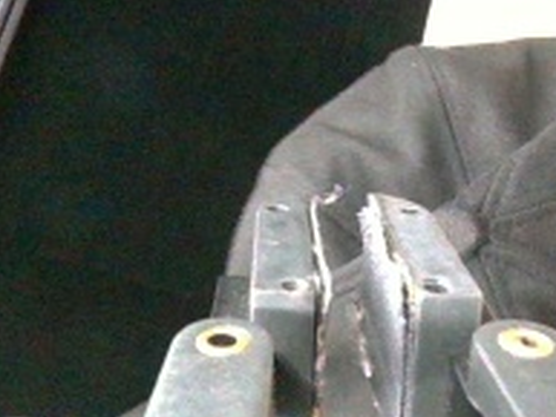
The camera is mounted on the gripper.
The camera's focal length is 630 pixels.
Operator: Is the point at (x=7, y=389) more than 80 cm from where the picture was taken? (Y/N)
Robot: Y
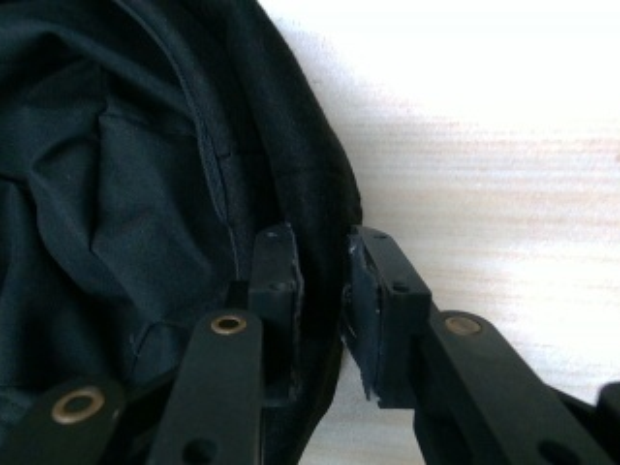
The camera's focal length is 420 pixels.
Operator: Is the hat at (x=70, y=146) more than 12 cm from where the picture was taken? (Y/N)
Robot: Y
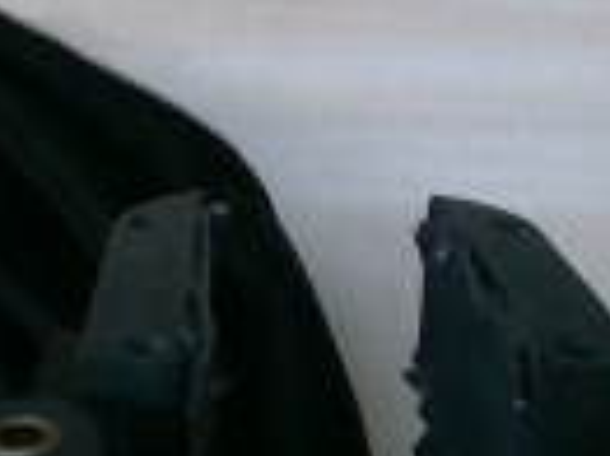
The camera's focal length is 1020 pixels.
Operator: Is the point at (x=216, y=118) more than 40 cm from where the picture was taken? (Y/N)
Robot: N
